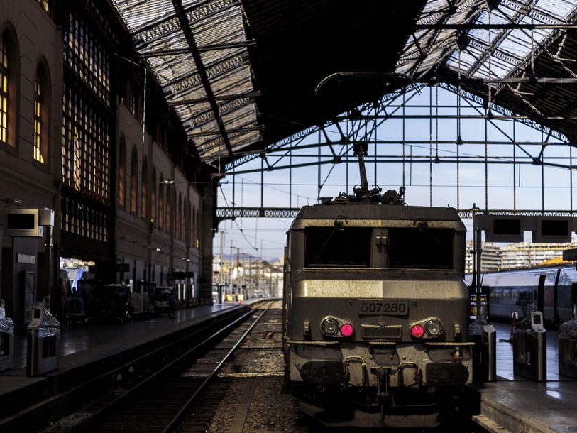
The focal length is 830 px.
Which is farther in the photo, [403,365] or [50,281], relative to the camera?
[50,281]

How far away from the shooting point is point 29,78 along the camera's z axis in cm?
2484

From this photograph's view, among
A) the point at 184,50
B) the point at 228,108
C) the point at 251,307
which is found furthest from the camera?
the point at 251,307

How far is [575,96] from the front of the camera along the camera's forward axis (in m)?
44.1

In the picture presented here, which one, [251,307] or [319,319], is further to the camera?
[251,307]

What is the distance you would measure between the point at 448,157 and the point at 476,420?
4113 centimetres

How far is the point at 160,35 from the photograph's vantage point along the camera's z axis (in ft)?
110

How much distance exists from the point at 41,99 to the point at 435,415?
19.8 metres

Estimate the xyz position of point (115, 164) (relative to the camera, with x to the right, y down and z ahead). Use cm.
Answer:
(-786, -237, 3774)

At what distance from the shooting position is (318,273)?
11.0 meters

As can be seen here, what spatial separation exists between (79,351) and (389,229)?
34.7ft

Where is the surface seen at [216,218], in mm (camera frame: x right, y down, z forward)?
(-5949, 207, 68304)

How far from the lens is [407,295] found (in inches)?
417

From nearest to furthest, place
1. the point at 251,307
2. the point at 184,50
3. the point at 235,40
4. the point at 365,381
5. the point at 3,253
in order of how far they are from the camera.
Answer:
the point at 365,381
the point at 3,253
the point at 184,50
the point at 235,40
the point at 251,307

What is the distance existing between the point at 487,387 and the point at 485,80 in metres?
18.5

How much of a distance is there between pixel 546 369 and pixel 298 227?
6079 millimetres

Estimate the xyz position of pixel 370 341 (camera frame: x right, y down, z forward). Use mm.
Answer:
(1036, 1568, 10438)

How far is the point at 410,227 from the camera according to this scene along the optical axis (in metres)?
11.2

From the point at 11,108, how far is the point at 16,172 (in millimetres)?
1841

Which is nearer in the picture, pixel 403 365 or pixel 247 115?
pixel 403 365

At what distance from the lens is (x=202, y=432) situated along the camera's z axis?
1139 cm

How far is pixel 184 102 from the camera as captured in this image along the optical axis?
128ft

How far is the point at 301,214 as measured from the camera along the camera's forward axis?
1125 centimetres
